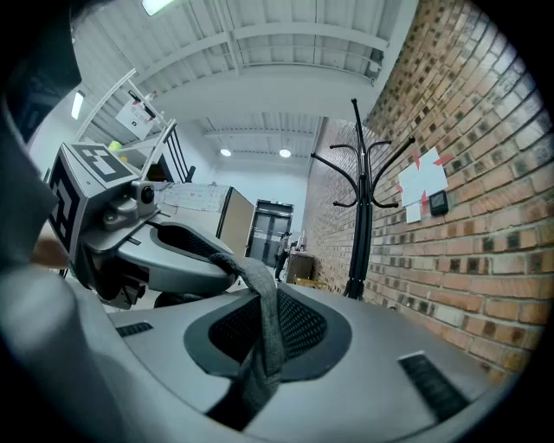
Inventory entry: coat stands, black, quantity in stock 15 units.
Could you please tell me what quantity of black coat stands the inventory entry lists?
The inventory entry lists 15 units.
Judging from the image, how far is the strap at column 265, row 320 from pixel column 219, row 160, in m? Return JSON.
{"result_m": 8.16}
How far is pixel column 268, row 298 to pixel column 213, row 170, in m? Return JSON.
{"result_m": 7.72}
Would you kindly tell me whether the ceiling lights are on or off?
They are on.
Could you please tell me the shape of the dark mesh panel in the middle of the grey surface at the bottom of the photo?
It is a rounded oval.
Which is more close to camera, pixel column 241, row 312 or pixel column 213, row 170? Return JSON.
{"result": "pixel column 241, row 312"}
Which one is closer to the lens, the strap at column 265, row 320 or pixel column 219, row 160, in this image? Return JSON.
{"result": "strap at column 265, row 320"}
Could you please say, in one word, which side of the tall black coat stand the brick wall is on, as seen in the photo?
Right
